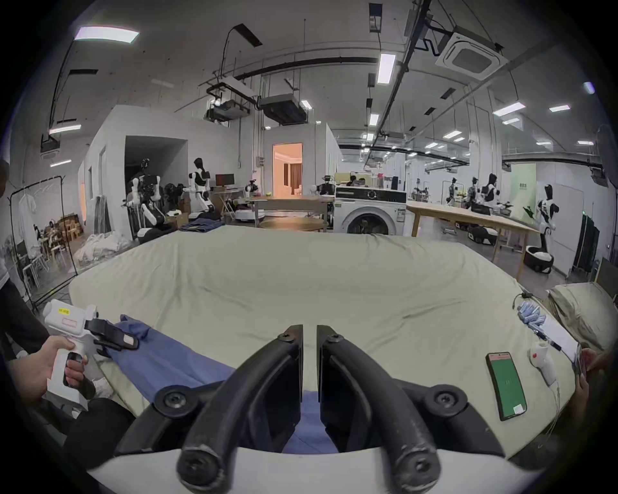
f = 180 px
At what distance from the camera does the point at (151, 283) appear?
Roughly 45.5 cm.

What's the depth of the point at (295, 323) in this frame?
Roughly 36.7 cm.

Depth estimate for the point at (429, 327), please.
Roughly 32.8 cm.

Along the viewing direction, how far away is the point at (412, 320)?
Roughly 35.6 cm.

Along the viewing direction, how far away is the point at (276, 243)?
Roughly 88.1 cm.

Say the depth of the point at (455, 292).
Roughly 44.1 cm.

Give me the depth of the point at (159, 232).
Roughly 221.1 cm.

